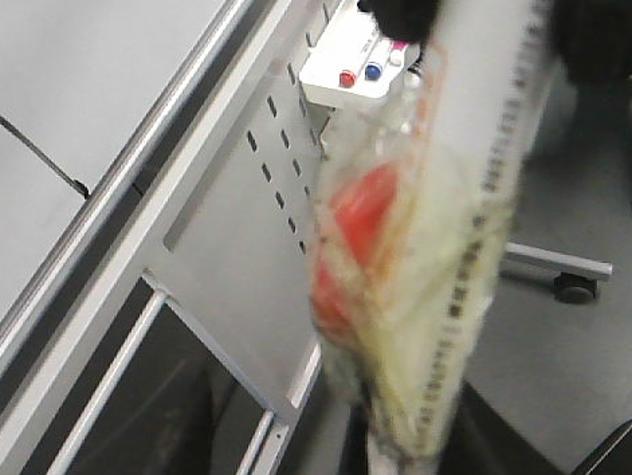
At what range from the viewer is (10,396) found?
0.370 meters

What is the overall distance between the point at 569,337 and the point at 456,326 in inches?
44.30

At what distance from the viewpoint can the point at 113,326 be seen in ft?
1.430

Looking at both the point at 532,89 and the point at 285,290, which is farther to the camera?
the point at 285,290

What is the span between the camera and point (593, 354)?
3.575 ft

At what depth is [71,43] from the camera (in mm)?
347

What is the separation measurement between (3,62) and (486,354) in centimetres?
97.0

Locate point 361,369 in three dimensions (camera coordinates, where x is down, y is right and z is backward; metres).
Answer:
(0.017, 0.006, -0.086)

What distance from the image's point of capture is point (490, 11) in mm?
64

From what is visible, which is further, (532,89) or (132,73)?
(132,73)

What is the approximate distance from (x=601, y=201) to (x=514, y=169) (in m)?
1.273

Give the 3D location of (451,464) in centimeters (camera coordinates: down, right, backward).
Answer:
(3.1, 1.8, -9.1)

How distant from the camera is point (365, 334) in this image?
8.3 centimetres

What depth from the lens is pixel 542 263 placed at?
1.179m

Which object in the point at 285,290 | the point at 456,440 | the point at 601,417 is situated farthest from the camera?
the point at 601,417

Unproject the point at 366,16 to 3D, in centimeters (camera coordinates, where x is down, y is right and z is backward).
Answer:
(-21.9, 5.1, -65.2)

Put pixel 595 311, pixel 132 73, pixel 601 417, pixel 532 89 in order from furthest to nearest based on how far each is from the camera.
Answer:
pixel 595 311, pixel 601 417, pixel 132 73, pixel 532 89

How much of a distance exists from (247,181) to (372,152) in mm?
479

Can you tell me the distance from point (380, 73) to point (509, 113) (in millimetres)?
557

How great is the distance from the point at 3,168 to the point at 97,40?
88 millimetres

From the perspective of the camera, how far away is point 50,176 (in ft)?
1.168

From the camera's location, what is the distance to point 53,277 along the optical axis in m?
0.368

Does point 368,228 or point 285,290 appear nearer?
point 368,228
